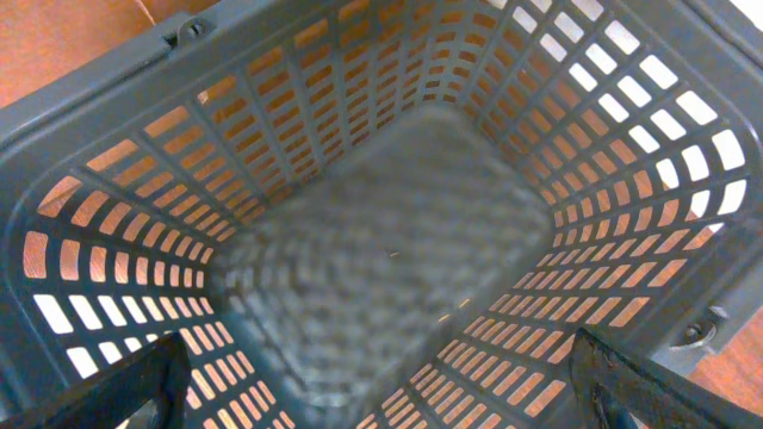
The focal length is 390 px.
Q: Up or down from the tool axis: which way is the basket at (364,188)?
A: Down
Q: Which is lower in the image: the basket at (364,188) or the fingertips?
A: The fingertips
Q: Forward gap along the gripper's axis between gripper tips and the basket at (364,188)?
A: 34.9 centimetres
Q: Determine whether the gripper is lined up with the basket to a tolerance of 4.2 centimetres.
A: No
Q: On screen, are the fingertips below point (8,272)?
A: Yes
